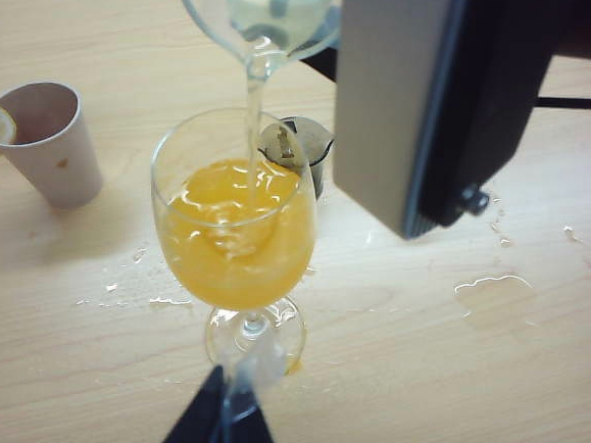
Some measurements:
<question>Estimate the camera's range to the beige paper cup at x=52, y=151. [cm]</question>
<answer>35.7 cm.</answer>
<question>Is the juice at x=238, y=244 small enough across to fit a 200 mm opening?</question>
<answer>Yes.</answer>
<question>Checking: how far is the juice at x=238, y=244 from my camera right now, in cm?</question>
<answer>20.1 cm.</answer>
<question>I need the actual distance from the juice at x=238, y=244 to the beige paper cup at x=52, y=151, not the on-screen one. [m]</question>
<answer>0.227 m.</answer>
